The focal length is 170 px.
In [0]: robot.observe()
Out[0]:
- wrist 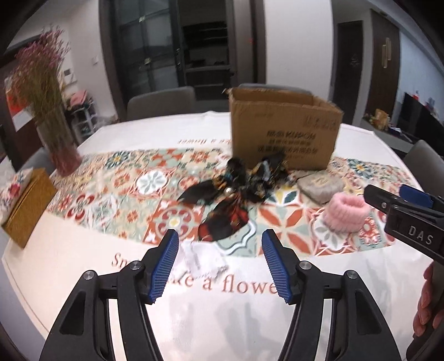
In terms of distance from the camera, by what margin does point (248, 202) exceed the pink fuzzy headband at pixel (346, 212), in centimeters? 9
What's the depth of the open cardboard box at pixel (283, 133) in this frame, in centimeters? 30
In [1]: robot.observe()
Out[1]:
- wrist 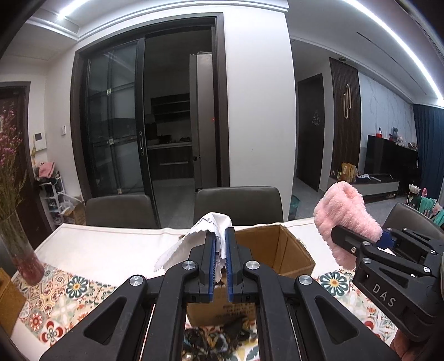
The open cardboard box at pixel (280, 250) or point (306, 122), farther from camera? point (306, 122)
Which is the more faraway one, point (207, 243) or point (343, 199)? point (343, 199)
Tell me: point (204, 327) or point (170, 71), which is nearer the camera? point (204, 327)
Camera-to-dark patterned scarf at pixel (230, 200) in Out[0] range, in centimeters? 28
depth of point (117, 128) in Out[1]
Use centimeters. 132
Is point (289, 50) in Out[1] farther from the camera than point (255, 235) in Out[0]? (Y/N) Y.
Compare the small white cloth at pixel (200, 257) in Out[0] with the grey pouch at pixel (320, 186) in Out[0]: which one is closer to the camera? small white cloth
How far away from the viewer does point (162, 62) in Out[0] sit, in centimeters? 123
